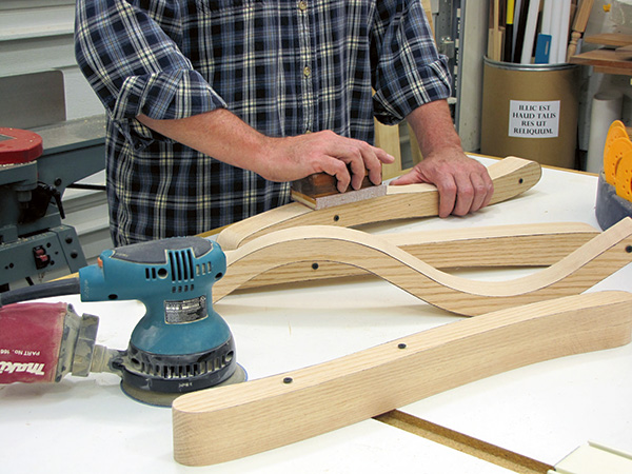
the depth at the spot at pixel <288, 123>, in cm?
I'd say 155.9 cm.
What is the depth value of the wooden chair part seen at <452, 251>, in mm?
1298 mm, roughly.
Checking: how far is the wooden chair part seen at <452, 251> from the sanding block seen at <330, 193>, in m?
Straight line: 0.199 m.
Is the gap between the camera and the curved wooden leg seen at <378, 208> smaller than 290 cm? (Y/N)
Y
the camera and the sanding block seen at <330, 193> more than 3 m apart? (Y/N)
N
